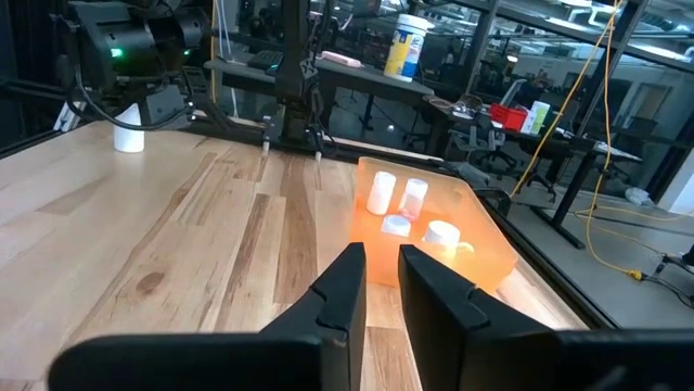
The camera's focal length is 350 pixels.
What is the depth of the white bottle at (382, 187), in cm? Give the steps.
Physical size ≈ 6.8 cm
Endpoints: (375, 214), (386, 173)
Size in pixels = √((386 − 375)² + (214 − 173)²) = 42 px
Distance = focal length × physical size ÷ size in pixels = 350 × 6.8 ÷ 42 = 56.7 cm
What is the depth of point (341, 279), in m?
0.08
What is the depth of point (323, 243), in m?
0.45
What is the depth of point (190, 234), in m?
0.40
